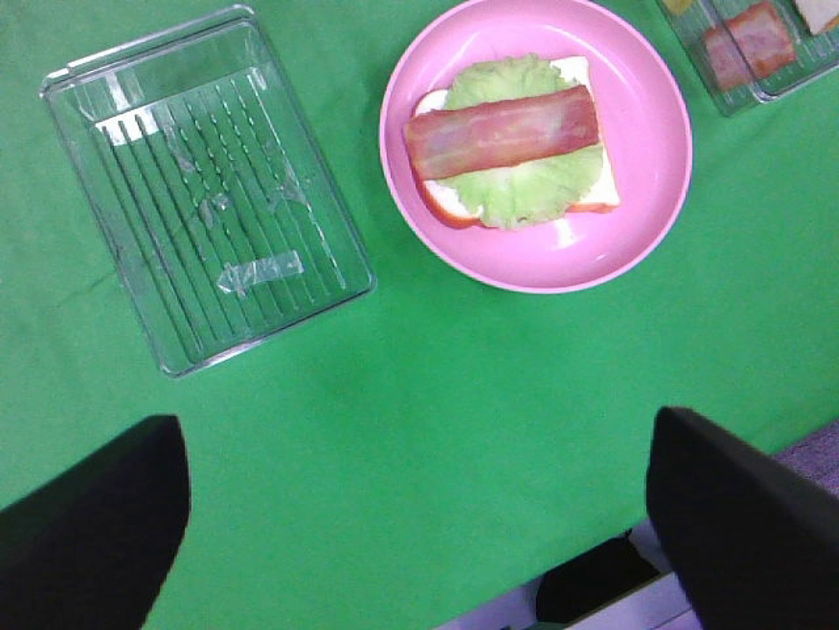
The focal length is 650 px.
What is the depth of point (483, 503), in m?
0.423
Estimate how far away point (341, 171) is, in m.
0.442
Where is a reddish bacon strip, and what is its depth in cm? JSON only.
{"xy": [481, 137], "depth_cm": 42.2}
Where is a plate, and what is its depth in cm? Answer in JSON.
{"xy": [574, 252], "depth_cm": 44.6}
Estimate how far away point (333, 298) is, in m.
0.429
